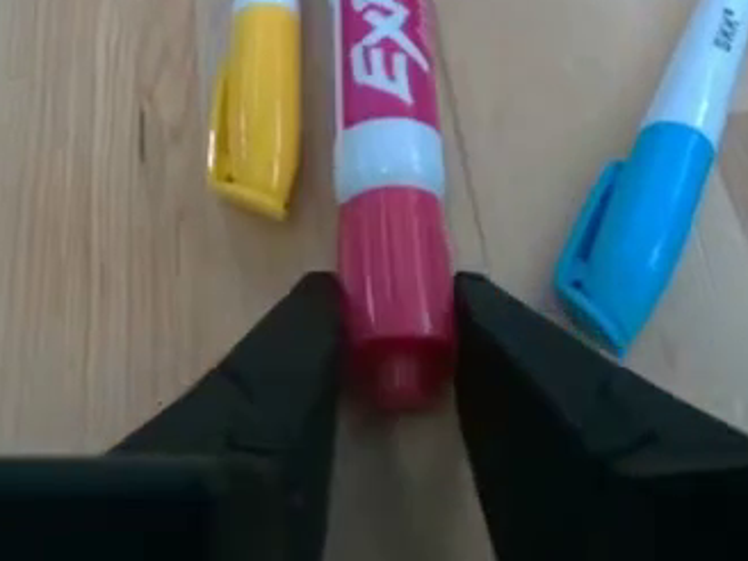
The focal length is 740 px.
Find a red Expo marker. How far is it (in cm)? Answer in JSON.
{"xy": [372, 17], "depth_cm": 11.8}
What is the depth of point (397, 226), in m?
0.101
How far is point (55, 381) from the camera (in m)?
0.107
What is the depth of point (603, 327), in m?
0.103
